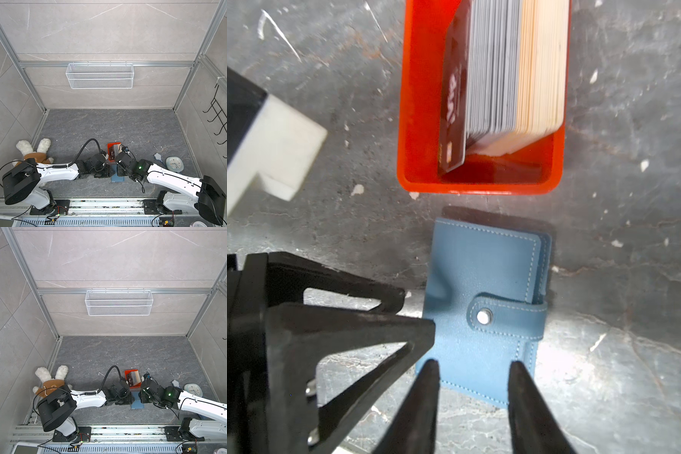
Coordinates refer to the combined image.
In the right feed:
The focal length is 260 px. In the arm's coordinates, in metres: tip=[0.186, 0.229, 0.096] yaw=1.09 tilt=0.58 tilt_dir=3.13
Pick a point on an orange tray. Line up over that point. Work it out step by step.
Orange tray: pixel (481, 188)
Spot straight below the gripper: (502, 318)
Error right in the image ≈ -0.007 m
Error up in the image ≈ 0.072 m
Image right, in the arm's axes = (cos(yaw), sin(yaw)) = (cos(1.09), sin(1.09)) = (0.462, 0.887)
Image up, in the arm's axes = (-sin(yaw), cos(yaw)) = (-0.887, 0.462)
Move = error right * image right + error up * image up = -0.007 * (0.462, 0.887) + 0.072 * (-0.887, 0.462) = (-0.067, 0.027) m
Target = tip + move = (0.186, 0.229) + (-0.067, 0.027) = (0.119, 0.256) m
Length of the move = sqrt((-0.067)^2 + 0.027^2) = 0.072 m
Lined up already (within 0.02 m)? 0.072 >= 0.02, so no
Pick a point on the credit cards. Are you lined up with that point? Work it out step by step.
Credit cards: pixel (514, 68)
Spot straight below the gripper: (502, 318)
Error right in the image ≈ 0.013 m
Error up in the image ≈ 0.129 m
Image right, in the arm's axes = (cos(yaw), sin(yaw)) = (cos(1.09), sin(1.09)) = (0.462, 0.887)
Image up, in the arm's axes = (-sin(yaw), cos(yaw)) = (-0.887, 0.462)
Move = error right * image right + error up * image up = 0.013 * (0.462, 0.887) + 0.129 * (-0.887, 0.462) = (-0.108, 0.071) m
Target = tip + move = (0.186, 0.229) + (-0.108, 0.071) = (0.078, 0.300) m
Length of the move = sqrt((-0.108)^2 + 0.071^2) = 0.129 m
Lined up (within 0.02 m)? 0.129 >= 0.02, so no
